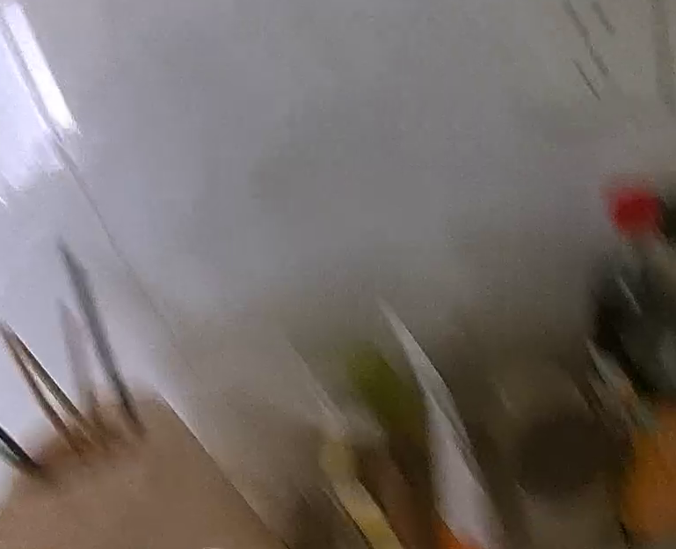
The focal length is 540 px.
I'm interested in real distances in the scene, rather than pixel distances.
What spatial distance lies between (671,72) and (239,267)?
311 millimetres

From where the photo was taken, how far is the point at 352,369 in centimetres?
39.4

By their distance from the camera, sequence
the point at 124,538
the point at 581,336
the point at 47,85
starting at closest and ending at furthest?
the point at 124,538
the point at 47,85
the point at 581,336

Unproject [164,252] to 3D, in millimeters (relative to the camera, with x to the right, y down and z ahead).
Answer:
(-116, -19, 353)

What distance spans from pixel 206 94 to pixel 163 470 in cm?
21.4

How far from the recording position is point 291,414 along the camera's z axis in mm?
419

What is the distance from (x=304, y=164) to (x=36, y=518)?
0.824ft

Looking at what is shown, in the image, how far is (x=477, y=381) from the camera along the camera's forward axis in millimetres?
382

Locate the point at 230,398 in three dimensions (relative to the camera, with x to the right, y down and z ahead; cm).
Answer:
(-8.4, 9.4, 40.6)

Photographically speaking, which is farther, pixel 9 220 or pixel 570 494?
pixel 9 220

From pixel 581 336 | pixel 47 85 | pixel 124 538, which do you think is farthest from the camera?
pixel 581 336

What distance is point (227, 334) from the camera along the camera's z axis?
1.249ft

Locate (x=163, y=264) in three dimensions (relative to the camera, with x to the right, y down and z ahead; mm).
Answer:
(-119, -11, 357)

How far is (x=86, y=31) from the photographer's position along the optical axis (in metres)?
0.281

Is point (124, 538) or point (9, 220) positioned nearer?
point (124, 538)

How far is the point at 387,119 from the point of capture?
31.2 cm

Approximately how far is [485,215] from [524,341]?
106 mm

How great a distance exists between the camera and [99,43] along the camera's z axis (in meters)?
0.285

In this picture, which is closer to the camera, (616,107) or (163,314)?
(616,107)

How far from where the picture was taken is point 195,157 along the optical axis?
12.69 inches

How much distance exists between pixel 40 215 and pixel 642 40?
40.4 cm

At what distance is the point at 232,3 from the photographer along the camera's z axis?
0.915ft

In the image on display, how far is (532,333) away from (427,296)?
85mm
